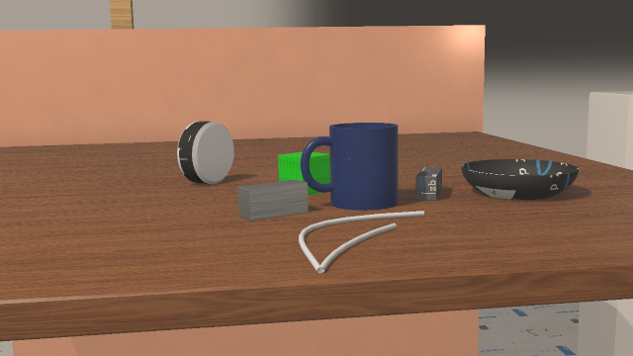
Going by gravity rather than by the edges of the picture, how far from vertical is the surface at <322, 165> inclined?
Roughly 0°.

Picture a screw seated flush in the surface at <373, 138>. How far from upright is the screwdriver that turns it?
Roughly 90°.

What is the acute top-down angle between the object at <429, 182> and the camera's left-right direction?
Roughly 75°.

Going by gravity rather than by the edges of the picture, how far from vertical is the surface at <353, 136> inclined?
Roughly 0°.

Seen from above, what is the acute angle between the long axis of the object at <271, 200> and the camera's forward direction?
Roughly 57°.

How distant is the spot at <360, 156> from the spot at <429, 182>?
Roughly 10.2 centimeters.

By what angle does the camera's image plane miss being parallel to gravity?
Roughly 9°.

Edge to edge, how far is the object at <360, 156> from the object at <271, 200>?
Roughly 0.8 centimeters.

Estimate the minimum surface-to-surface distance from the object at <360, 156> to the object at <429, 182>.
Roughly 2.3 centimeters.

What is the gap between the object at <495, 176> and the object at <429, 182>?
Roughly 2.4 centimeters.

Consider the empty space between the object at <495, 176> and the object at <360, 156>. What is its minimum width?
Roughly 8.9 centimeters.

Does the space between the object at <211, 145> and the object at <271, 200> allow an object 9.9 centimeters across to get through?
Yep.

